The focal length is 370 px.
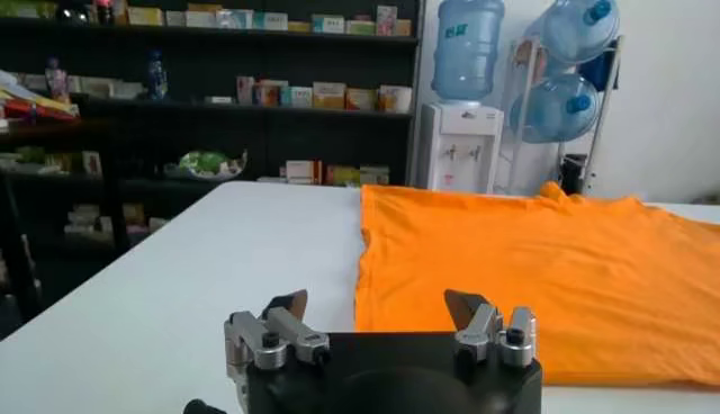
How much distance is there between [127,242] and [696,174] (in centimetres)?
300.1

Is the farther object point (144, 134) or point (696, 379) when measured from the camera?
point (144, 134)

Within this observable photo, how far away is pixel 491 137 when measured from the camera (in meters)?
1.56

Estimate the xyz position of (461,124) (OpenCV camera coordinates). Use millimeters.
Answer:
(407, -355, 1525)

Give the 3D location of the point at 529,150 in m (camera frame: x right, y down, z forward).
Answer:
(0.871, -0.316, 1.931)

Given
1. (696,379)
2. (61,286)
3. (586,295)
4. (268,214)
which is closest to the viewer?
(696,379)

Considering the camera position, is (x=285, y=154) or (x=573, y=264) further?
(x=285, y=154)

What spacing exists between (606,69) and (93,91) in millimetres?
2332

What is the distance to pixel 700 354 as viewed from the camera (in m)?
0.29

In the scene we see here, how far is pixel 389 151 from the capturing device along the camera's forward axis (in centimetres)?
192.1

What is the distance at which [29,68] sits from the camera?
6.045ft

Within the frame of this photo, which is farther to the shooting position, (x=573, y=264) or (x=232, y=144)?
(x=232, y=144)

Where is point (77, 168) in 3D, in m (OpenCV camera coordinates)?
(-1.519, -0.224, 1.939)

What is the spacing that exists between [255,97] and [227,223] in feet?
4.77

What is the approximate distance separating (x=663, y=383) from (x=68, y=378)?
42.2cm

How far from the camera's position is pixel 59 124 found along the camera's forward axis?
1356 millimetres

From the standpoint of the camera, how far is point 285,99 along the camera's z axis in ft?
5.86

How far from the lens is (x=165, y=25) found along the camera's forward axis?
5.129ft

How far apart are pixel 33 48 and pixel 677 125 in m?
3.29

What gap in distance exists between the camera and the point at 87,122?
4.773 feet

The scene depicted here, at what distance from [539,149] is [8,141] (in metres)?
2.19

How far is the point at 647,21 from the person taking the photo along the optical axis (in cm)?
174.1

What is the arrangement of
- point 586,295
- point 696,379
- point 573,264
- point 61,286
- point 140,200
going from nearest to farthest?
1. point 696,379
2. point 586,295
3. point 573,264
4. point 61,286
5. point 140,200
